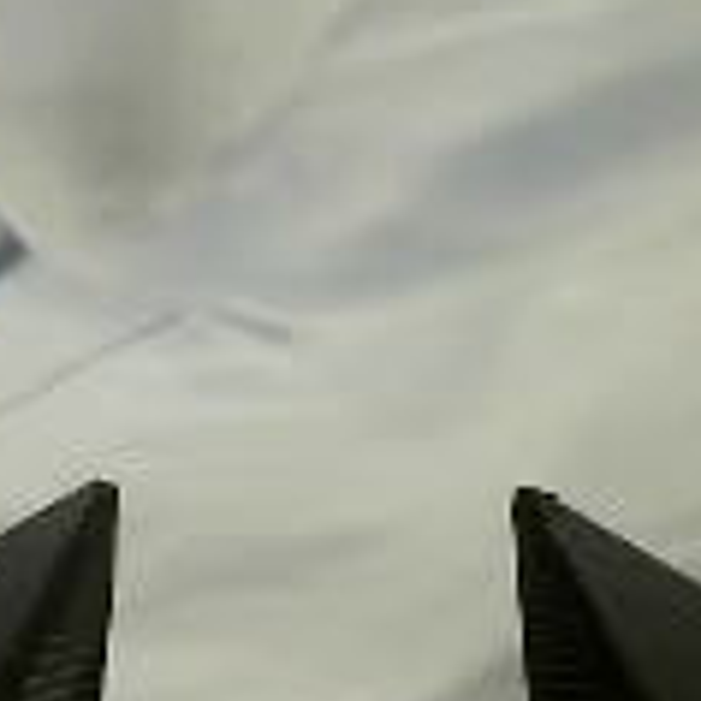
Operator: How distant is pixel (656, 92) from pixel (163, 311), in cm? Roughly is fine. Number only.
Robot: 8
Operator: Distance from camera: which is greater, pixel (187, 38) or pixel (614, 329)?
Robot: pixel (614, 329)
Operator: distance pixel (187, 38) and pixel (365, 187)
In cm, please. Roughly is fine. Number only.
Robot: 4
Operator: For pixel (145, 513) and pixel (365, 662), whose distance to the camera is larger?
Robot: pixel (365, 662)
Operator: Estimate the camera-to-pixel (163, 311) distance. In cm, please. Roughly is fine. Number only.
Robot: 21
